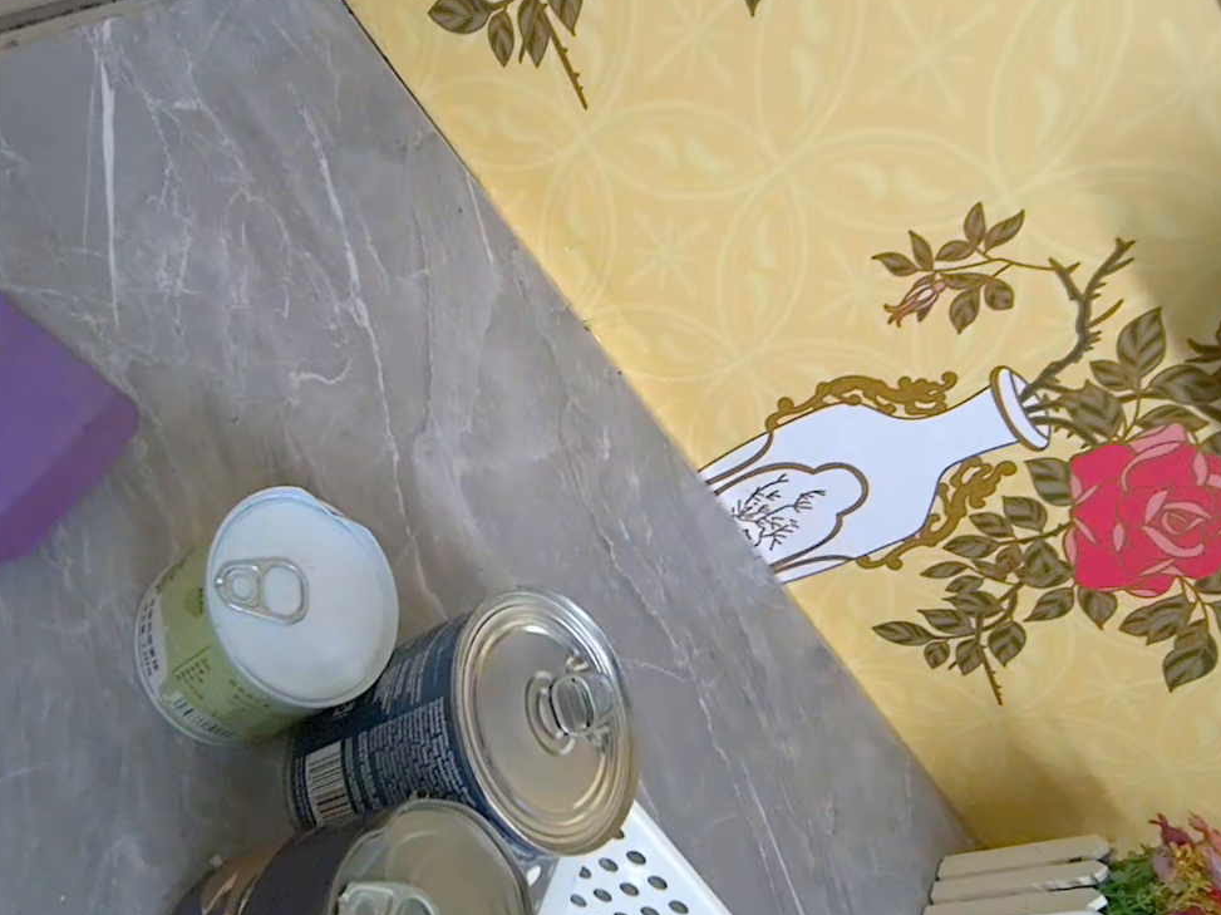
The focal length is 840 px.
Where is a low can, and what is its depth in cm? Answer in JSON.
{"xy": [271, 616], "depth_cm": 28.5}
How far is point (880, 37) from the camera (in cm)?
47.2
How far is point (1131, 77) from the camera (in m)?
0.441
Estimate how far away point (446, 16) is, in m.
0.554
